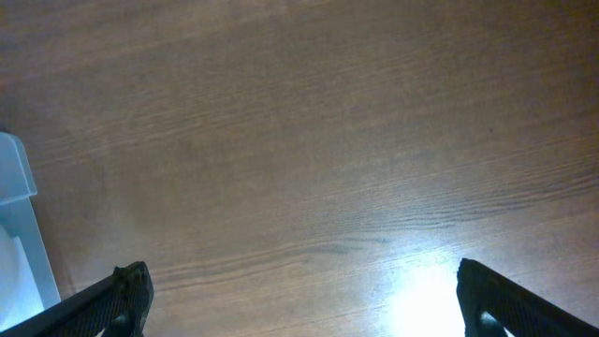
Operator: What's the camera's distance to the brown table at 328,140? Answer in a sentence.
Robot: Relative to the camera, the brown table at 328,140 sits at a depth of 33.7 cm.
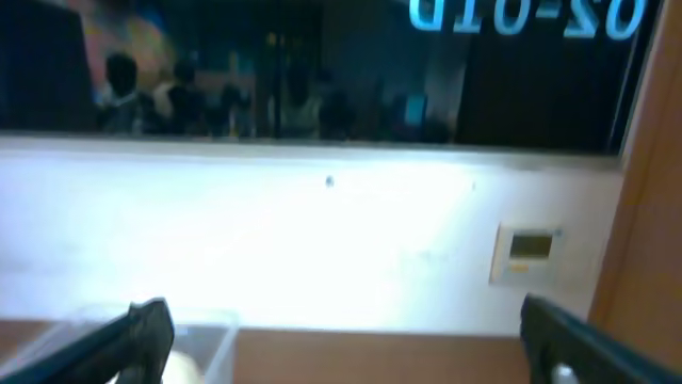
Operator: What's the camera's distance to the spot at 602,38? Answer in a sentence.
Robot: Relative to the camera, the spot at 602,38 sits at a depth of 63.1 cm.
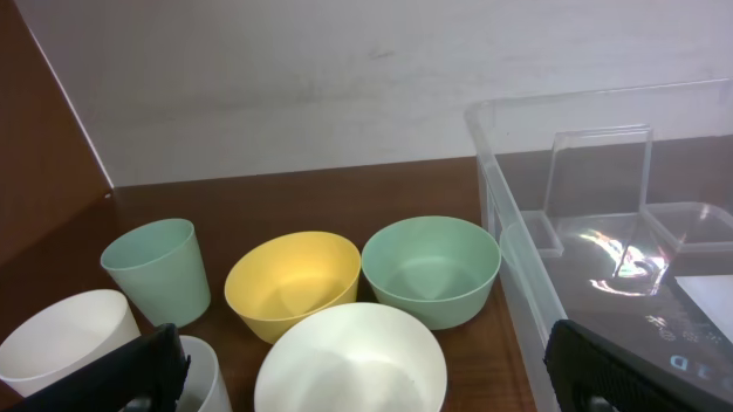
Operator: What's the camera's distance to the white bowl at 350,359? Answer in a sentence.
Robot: Relative to the camera, the white bowl at 350,359 sits at a depth of 28.5 cm.
